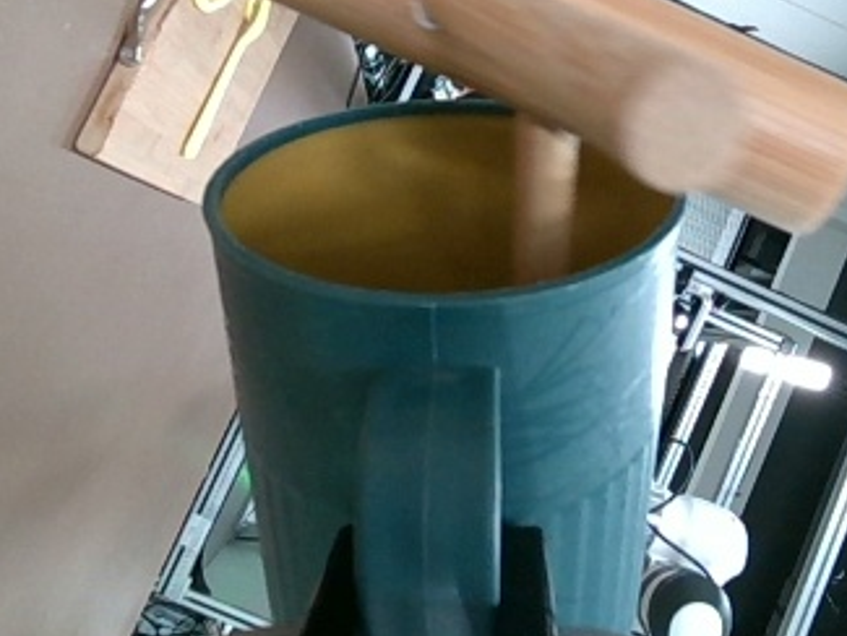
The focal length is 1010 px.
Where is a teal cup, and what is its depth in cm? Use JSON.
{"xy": [428, 400], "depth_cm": 12.5}
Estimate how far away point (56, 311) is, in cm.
73.1
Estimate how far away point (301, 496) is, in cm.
14.8
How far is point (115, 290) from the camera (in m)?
0.851
